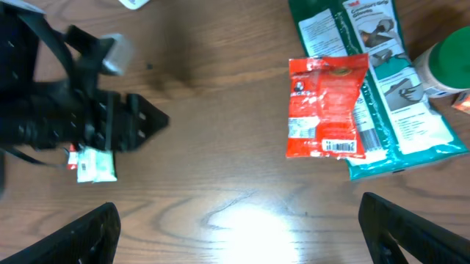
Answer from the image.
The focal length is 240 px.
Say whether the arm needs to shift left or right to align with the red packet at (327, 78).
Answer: right
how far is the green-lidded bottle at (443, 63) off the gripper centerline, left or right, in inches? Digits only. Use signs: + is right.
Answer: +9.1
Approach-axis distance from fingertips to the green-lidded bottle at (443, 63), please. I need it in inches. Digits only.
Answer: 7.9
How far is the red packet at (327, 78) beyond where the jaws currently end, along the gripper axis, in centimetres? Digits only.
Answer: 26.9
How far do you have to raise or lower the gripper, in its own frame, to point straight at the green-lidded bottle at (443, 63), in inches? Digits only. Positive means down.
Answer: -1.2
